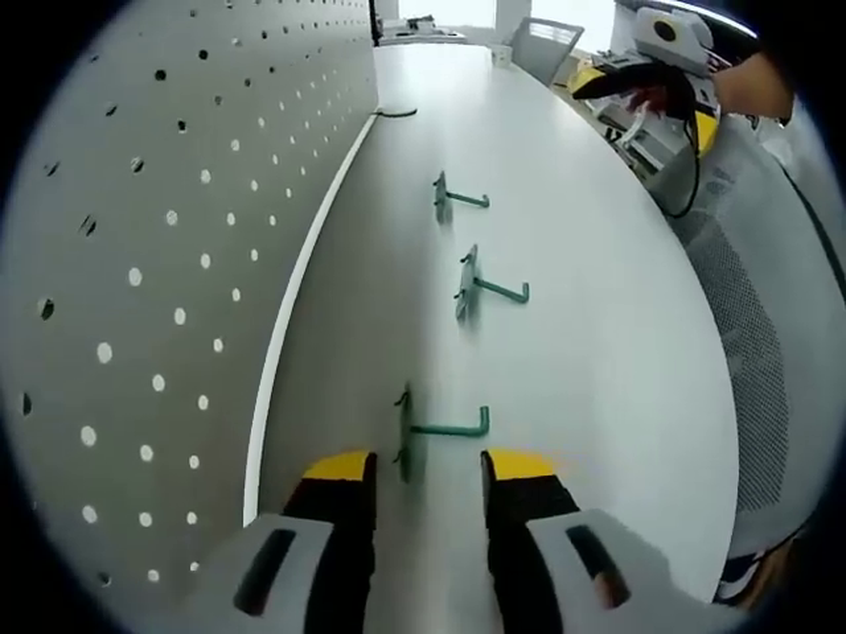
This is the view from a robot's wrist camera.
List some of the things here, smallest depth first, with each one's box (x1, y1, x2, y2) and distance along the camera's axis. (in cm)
green metal hook: [411, 405, 490, 439]; 12.7 cm
green metal hook: [434, 170, 490, 223]; 19.8 cm

